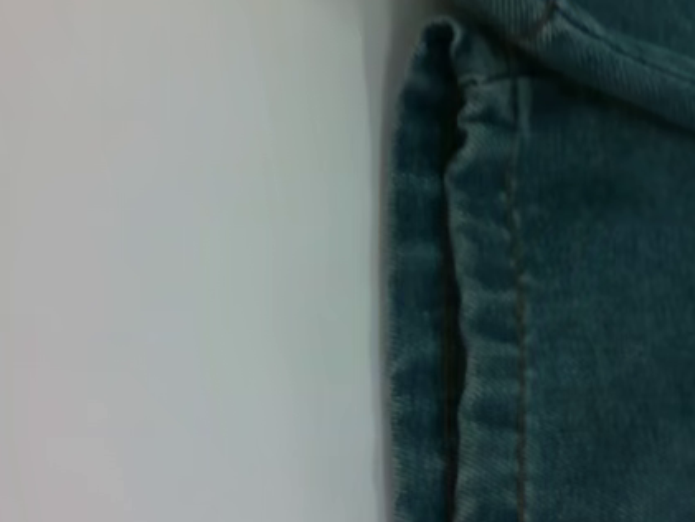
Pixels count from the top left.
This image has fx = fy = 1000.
**Locate a stitched hem with one point. Format: JSON**
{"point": [487, 405]}

**what's the real distance the surface at (184, 227) to the surface at (565, 332)
Report lengths in meters. Roughly is fine. Format: JSON**
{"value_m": 0.08}

**How far from the camera would you say the surface at (274, 260) is in meters? Roughly is fine. Format: JSON**
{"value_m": 0.19}

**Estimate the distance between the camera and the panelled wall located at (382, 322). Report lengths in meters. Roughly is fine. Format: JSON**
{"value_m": null}

